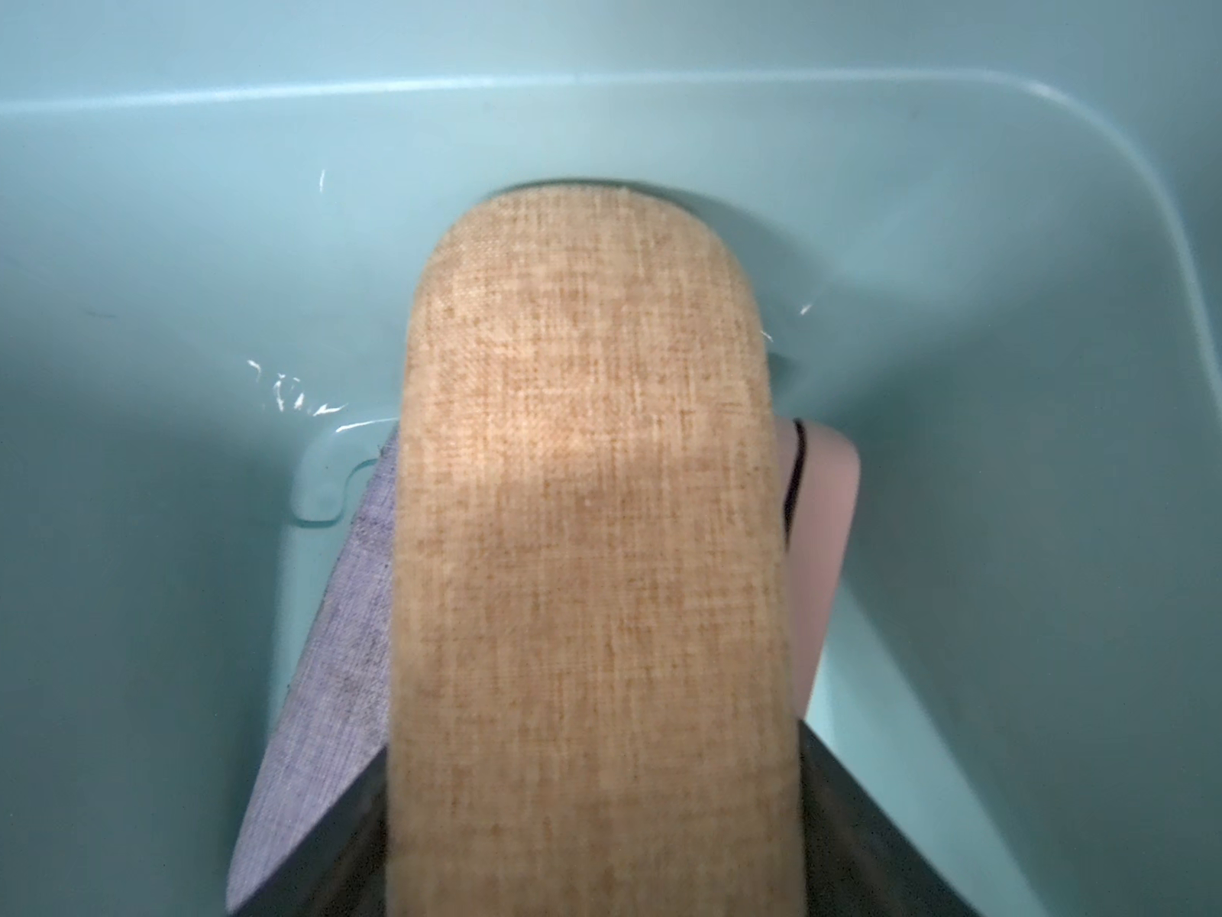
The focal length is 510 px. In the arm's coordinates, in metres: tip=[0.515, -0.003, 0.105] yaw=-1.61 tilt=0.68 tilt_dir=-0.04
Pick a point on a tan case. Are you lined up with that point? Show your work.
Tan case: pixel (588, 491)
Spot straight below the gripper: (607, 750)
Error right in the picture: about -0.004 m
Error up in the picture: about 0.041 m
Picture right, in the arm's axes = (cos(yaw), sin(yaw)) = (cos(-1.61), sin(-1.61)) = (-0.039, -0.999)
Picture up, in the arm's axes = (-sin(yaw), cos(yaw)) = (0.999, -0.039)
Move = error right * picture right + error up * picture up = -0.004 * (-0.039, -0.999) + 0.041 * (0.999, -0.039) = (0.041, 0.002) m
New position = tip + move = (0.515, -0.003) + (0.041, 0.002) = (0.556, -0.001) m
Distance to move = sqrt(0.041^2 + 0.002^2) = 0.041 m
Lined up (within 0.02 m)? 0.041 >= 0.02, so no
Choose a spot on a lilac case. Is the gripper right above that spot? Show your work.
Lilac case: pixel (351, 603)
Spot straight below the gripper: (607, 750)
Error right in the picture: about -0.072 m
Error up in the picture: about 0.022 m
Picture right, in the arm's axes = (cos(yaw), sin(yaw)) = (cos(-1.61), sin(-1.61)) = (-0.039, -0.999)
Picture up, in the arm's axes = (-sin(yaw), cos(yaw)) = (0.999, -0.039)
Move = error right * picture right + error up * picture up = -0.072 * (-0.039, -0.999) + 0.022 * (0.999, -0.039) = (0.025, 0.071) m
New position = tip + move = (0.515, -0.003) + (0.025, 0.071) = (0.540, 0.068) m
Distance to move = sqrt(0.025^2 + 0.071^2) = 0.075 m
Lined up (within 0.02 m)? 0.075 >= 0.02, so no
